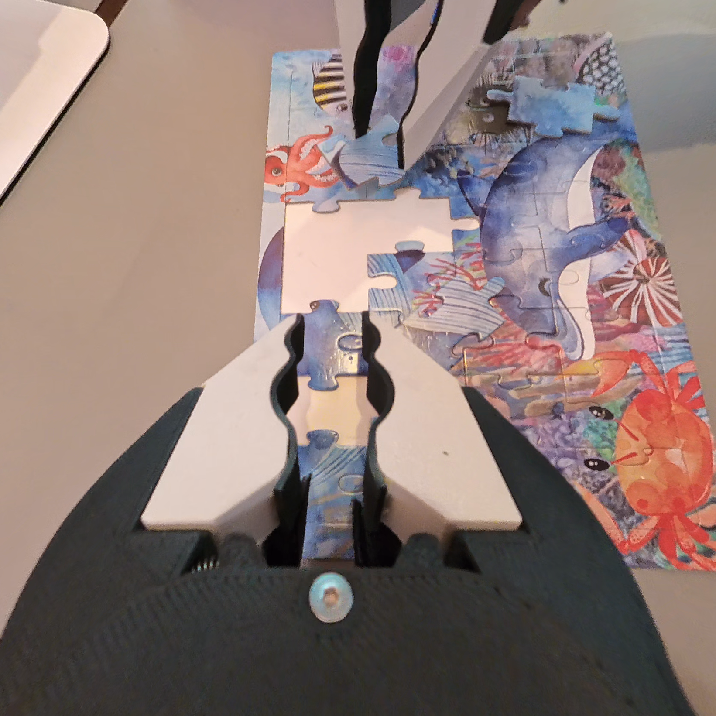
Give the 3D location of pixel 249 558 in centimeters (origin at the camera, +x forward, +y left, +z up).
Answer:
(5.6, 1.8, -3.2)

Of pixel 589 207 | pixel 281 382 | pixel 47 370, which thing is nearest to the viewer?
pixel 281 382

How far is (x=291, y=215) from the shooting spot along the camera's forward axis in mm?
199

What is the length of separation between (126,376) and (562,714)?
0.655 feet

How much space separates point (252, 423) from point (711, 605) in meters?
0.204

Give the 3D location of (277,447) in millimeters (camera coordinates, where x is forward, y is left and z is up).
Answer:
(76, 18, -19)

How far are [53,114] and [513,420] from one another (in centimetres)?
33.2

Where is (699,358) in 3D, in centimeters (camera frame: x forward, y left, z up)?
(18.2, -16.3, 0.0)

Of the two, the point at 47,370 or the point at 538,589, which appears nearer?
the point at 538,589

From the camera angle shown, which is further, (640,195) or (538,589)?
(640,195)

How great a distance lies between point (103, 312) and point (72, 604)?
0.178m

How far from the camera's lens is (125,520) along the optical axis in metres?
0.060

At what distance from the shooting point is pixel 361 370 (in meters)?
0.178

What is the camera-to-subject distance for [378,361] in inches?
4.09

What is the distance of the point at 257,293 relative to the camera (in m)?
0.188

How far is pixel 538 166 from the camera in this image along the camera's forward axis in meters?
0.207

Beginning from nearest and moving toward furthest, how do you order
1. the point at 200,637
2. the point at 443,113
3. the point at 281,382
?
the point at 200,637, the point at 281,382, the point at 443,113

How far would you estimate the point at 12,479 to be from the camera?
0.163 metres

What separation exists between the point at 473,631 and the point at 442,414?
46 millimetres

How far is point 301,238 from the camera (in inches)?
7.72

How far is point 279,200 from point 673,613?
0.879 feet

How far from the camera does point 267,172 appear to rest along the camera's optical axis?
0.677 feet

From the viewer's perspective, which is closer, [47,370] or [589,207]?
[47,370]
